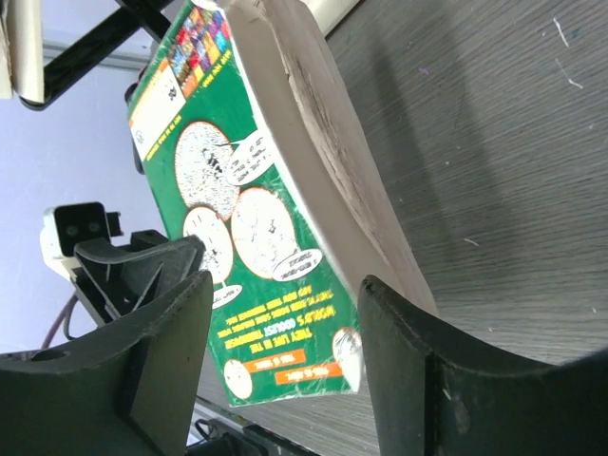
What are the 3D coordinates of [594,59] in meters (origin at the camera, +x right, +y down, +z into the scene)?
(0.129, -0.075, 0.186)

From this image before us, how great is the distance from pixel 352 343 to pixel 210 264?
0.097 metres

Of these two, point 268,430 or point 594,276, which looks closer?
point 594,276

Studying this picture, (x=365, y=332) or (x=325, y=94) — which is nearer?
(x=365, y=332)

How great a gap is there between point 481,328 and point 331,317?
113 mm

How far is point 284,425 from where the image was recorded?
45.2cm

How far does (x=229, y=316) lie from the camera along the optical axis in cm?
22.7

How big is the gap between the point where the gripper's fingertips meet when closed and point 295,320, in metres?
0.052

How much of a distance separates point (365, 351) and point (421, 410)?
5.6 centimetres

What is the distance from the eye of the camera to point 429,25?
10.21 inches

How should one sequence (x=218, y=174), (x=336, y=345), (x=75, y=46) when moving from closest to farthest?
1. (x=336, y=345)
2. (x=218, y=174)
3. (x=75, y=46)

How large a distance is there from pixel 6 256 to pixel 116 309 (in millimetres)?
593

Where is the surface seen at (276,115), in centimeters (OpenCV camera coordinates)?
(-1.2, -4.9, 18.0)

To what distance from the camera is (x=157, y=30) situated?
0.428 metres

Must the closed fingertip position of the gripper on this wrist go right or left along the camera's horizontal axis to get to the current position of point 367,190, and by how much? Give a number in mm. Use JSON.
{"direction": "right", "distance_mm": 36}

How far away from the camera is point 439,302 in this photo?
0.874ft

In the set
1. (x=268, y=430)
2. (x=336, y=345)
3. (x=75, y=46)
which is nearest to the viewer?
(x=336, y=345)

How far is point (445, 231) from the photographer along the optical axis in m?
0.259

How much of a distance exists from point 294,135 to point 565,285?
0.150 m

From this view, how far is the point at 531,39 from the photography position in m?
0.208

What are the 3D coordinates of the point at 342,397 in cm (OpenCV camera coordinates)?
(3.4, 14.9, 36.0)

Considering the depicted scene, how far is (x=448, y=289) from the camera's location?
0.259 metres

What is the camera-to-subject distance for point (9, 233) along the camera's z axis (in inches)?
28.00

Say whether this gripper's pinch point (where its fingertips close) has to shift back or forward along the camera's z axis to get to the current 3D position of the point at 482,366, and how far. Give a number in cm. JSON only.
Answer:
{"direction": "back", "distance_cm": 8.1}

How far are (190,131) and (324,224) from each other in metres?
0.096

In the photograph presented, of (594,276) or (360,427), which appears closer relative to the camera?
(594,276)

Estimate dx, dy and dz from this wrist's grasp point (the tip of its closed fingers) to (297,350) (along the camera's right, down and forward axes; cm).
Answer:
(0.4, 3.9, 4.8)
